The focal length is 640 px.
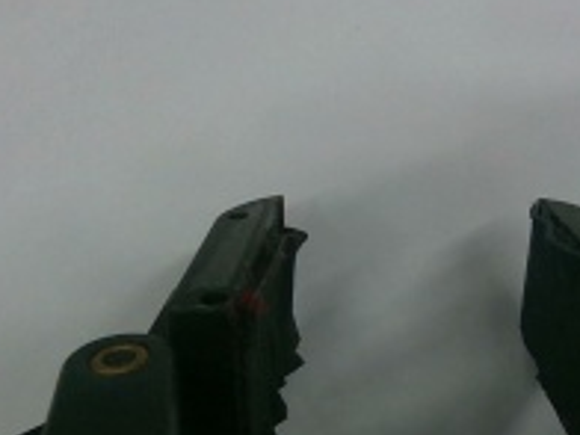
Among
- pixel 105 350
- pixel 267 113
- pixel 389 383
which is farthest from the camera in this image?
pixel 267 113

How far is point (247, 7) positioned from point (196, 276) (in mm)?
89

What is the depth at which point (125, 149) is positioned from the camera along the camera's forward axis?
0.452ft

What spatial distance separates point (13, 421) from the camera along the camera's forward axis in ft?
0.379

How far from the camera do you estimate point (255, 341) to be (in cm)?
7.7

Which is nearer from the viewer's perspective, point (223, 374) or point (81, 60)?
point (223, 374)

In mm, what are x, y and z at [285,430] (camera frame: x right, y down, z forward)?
(-1, 35, 106)

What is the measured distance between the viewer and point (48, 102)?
5.82 inches

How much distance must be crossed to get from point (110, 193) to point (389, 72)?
0.204 feet

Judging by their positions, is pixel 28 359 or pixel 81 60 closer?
pixel 28 359

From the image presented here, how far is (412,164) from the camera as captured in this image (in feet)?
0.404

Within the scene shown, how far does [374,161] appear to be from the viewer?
0.411 ft

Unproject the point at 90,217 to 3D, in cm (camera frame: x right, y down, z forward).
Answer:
(-3.9, 0.0, 13.2)

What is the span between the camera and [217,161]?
0.433 ft

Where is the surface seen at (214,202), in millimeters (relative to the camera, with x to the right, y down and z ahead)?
(-14, -3, 128)

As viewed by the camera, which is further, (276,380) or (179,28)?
(179,28)

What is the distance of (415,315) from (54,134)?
0.087 meters

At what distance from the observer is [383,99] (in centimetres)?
13.1

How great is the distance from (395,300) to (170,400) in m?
0.058

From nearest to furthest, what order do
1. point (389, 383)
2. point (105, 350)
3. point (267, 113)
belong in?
point (105, 350) < point (389, 383) < point (267, 113)

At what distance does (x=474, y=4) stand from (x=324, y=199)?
56 millimetres

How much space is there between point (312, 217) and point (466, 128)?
0.035 meters

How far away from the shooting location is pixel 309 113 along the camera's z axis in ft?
0.436
